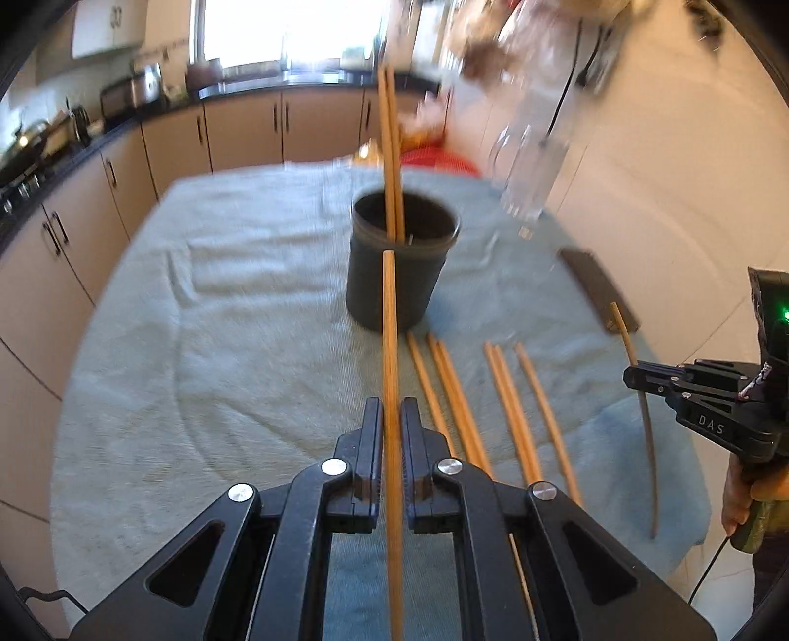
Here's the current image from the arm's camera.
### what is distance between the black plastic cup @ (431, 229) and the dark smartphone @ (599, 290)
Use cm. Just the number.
30

